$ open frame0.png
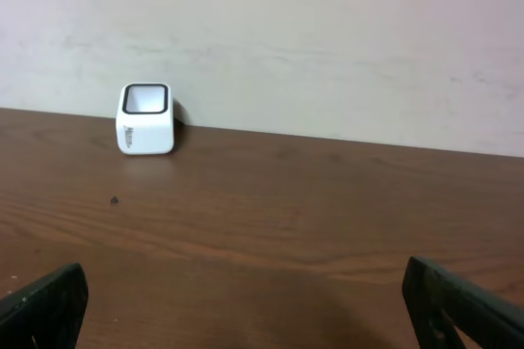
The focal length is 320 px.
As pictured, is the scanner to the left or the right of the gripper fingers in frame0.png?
Left
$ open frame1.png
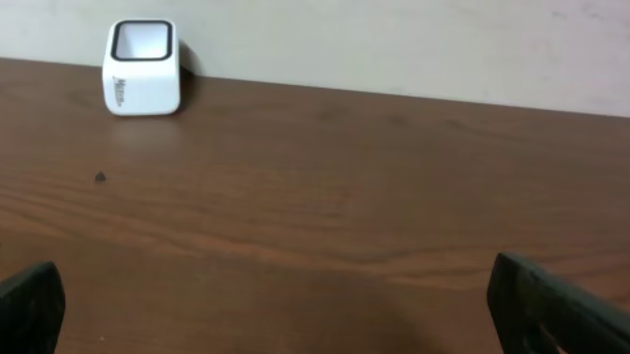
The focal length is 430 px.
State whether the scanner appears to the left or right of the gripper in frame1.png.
Left
